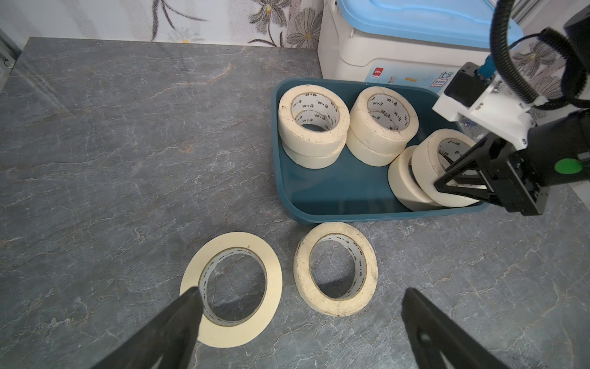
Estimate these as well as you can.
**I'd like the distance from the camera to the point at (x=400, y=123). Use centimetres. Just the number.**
38.5

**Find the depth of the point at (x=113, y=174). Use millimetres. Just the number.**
309

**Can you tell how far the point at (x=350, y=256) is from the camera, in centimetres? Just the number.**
31.9

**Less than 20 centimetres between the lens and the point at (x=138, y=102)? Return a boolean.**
False

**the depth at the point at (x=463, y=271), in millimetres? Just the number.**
340

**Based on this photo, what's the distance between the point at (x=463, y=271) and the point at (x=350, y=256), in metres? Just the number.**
0.196

